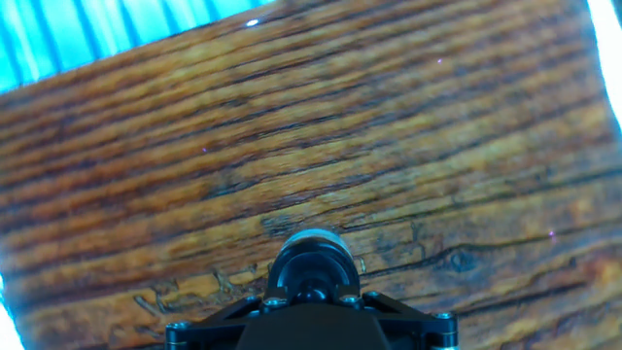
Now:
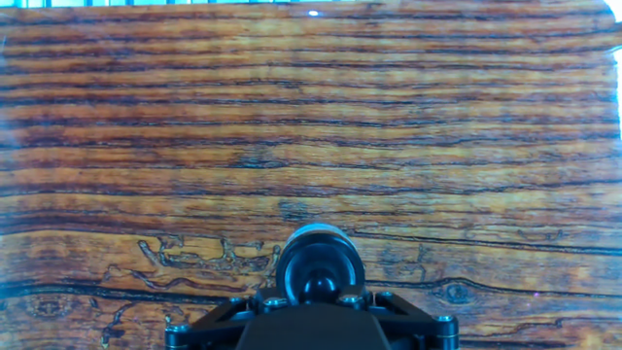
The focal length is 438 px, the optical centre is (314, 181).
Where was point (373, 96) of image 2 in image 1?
[322, 89]
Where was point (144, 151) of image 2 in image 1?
[114, 208]
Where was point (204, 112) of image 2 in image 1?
[161, 153]
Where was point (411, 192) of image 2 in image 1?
[388, 173]
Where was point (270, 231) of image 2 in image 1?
[260, 251]
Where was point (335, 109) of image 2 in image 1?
[289, 113]
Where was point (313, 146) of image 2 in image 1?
[278, 155]
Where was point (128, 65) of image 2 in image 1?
[75, 130]
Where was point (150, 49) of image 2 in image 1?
[91, 109]
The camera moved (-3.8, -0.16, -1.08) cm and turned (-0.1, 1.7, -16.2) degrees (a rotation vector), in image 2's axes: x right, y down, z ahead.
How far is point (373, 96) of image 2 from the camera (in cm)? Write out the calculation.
In image 1: (322, 89)
Lens distortion: small
Without the rotation = (322, 89) rotated by (0.1, -1.7, 16.2) degrees = (335, 92)
Parallax in x = 335 - 373 = -38 px
Pixels from centre = 335 - 314 = 21 px
Depth = (focal length · move right - pixels from centre · move ahead) / parallax = (438 · (-3.8) - 21 · (-1.08)) / (-38) = (-1664.4 - (-22.68)) / (-38) = -1641.72 / (-38) = 43.2 cm
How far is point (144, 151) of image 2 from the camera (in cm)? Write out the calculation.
In image 1: (114, 208)
Lens distortion: small
Without the rotation = (114, 208) rotated by (0.1, -1.7, 16.2) degrees = (99, 148)
Parallax in x = 99 - 144 = -45 px
Pixels from centre = 99 - 314 = -215 px
Depth = (focal length · move right - pixels from centre · move ahead) / parallax = (438 · (-3.8) - (-215) · (-1.08)) / (-45) = (-1664.4 - 232.2) / (-45) = -1896.6 / (-45) = 42.1 cm
